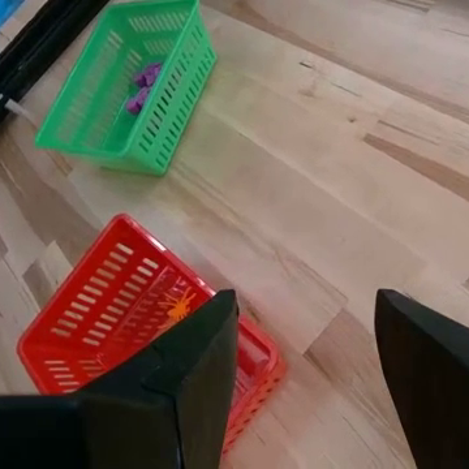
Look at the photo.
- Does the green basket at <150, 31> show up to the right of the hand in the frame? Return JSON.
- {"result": false}
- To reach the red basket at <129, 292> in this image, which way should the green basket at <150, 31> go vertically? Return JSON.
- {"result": "down"}
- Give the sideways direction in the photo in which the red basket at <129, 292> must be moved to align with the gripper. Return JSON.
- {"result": "right"}
